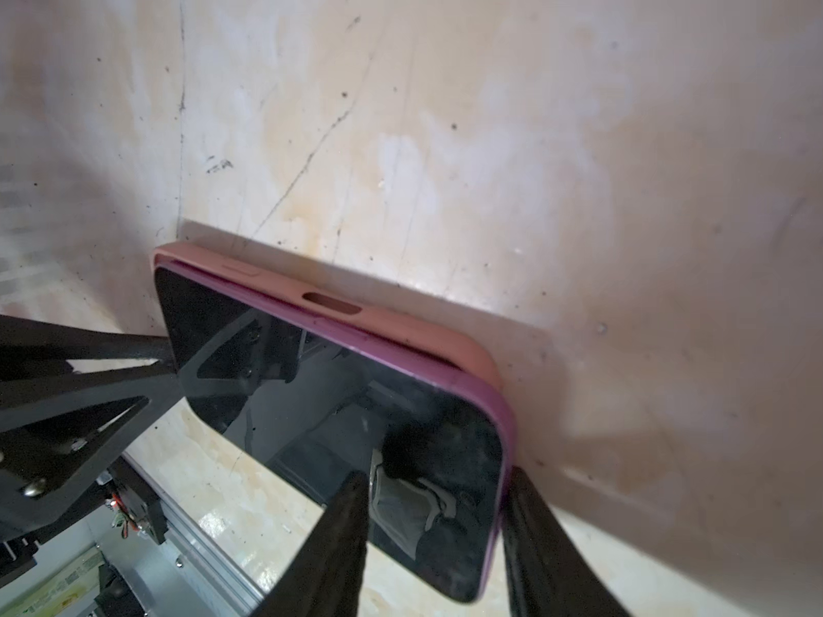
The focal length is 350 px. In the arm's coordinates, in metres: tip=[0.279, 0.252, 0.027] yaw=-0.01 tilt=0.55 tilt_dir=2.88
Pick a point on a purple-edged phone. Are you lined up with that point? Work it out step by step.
Purple-edged phone: pixel (322, 397)
Going straight down, the gripper lands at: (430, 498)
Offset right in the image ≈ -0.036 m
Offset up in the image ≈ 0.019 m
Image right, in the arm's axes = (cos(yaw), sin(yaw)) = (cos(-0.01), sin(-0.01)) = (1.000, -0.010)
Image up, in the arm's axes = (-sin(yaw), cos(yaw)) = (0.010, 1.000)
Move = offset right * image right + offset up * image up = -0.036 * (1.000, -0.010) + 0.019 * (0.010, 1.000) = (-0.036, 0.019) m
Goal = tip + move = (0.279, 0.252) + (-0.036, 0.019) = (0.243, 0.271) m
Distance to move = sqrt((-0.036)^2 + 0.019^2) = 0.041 m
Lined up (within 0.02 m)? 0.041 >= 0.02, so no
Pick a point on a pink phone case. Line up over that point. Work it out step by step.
Pink phone case: pixel (391, 354)
Going straight down, the gripper lands at: (430, 498)
Offset right in the image ≈ -0.010 m
Offset up in the image ≈ 0.039 m
Image right, in the arm's axes = (cos(yaw), sin(yaw)) = (cos(-0.01), sin(-0.01)) = (1.000, -0.010)
Image up, in the arm's axes = (-sin(yaw), cos(yaw)) = (0.010, 1.000)
Move = offset right * image right + offset up * image up = -0.010 * (1.000, -0.010) + 0.039 * (0.010, 1.000) = (-0.010, 0.039) m
Goal = tip + move = (0.279, 0.252) + (-0.010, 0.039) = (0.269, 0.291) m
Distance to move = sqrt((-0.010)^2 + 0.039^2) = 0.040 m
Lined up already (within 0.02 m)? 0.040 >= 0.02, so no
